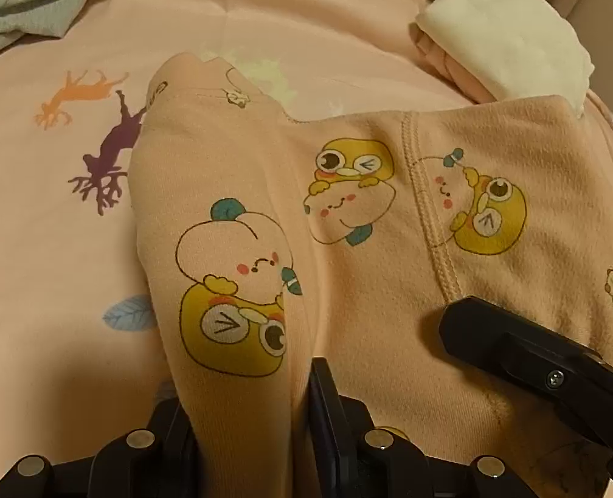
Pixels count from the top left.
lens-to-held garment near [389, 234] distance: 14.1 centimetres
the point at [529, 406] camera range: 10.8 centimetres
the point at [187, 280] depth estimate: 8.9 centimetres
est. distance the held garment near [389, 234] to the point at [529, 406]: 8.4 centimetres
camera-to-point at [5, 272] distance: 14.0 centimetres
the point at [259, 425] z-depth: 8.0 centimetres
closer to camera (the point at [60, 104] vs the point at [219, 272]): the point at [219, 272]
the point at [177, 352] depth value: 8.3 centimetres
